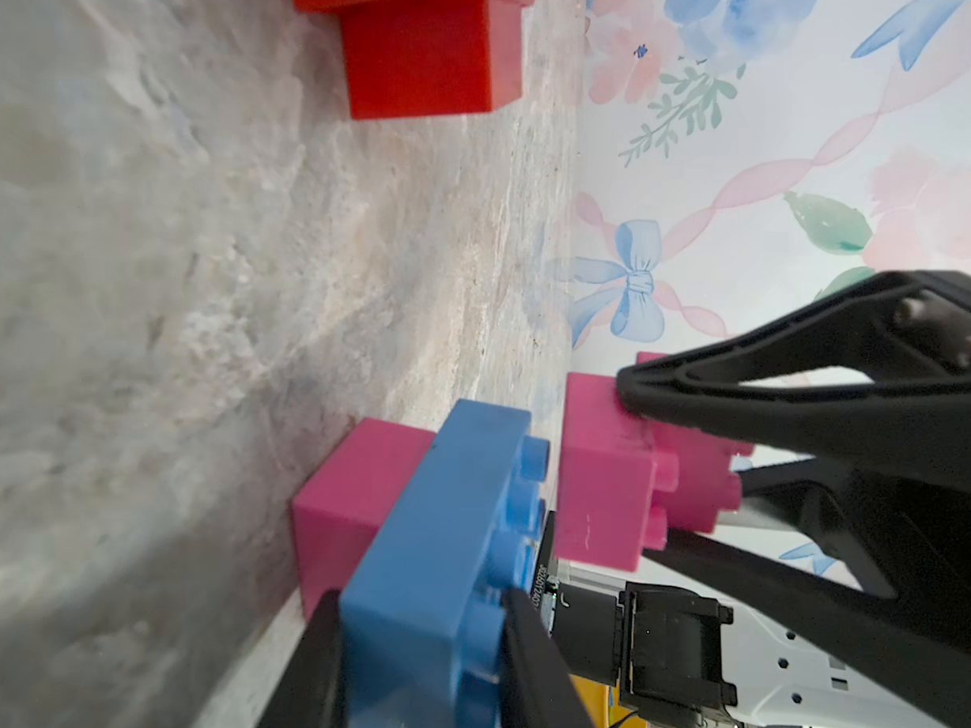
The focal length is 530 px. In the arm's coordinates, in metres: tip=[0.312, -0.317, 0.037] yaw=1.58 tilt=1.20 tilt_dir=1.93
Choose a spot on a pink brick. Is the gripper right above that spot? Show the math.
Pink brick: pixel (353, 500)
Where the gripper would land: (325, 581)
Gap right in the image ≈ 0.002 m
Gap up in the image ≈ 0.016 m
Image right, in the arm's axes = (cos(yaw), sin(yaw)) = (cos(1.58), sin(1.58)) = (-0.009, 1.000)
Image up, in the arm's axes = (-sin(yaw), cos(yaw)) = (-1.000, -0.009)
Move = gap right × image right + gap up × image up = 0.002 × (-0.009, 1.000) + 0.016 × (-1.000, -0.009) = (-0.016, 0.002) m
Target = tip + move = (0.312, -0.317) + (-0.016, 0.002) = (0.296, -0.315) m
Length of the move = √((-0.016)² + 0.002²) = 0.016 m
Lined up (within 0.02 m)? 0.016 < 0.02, so yes
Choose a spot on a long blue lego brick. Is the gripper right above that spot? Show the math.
Long blue lego brick: pixel (440, 549)
Where the gripper would land: (325, 581)
Gap right in the image ≈ -0.004 m
Gap up in the image ≈ 0.014 m
Image right, in the arm's axes = (cos(yaw), sin(yaw)) = (cos(1.58), sin(1.58)) = (-0.009, 1.000)
Image up, in the arm's axes = (-sin(yaw), cos(yaw)) = (-1.000, -0.009)
Move = gap right × image right + gap up × image up = -0.004 × (-0.009, 1.000) + 0.014 × (-1.000, -0.009) = (-0.014, -0.004) m
Target = tip + move = (0.312, -0.317) + (-0.014, -0.004) = (0.298, -0.321) m
Length of the move = √((-0.014)² + (-0.004)²) = 0.015 m
Lined up (within 0.02 m)? 0.015 < 0.02, so yes
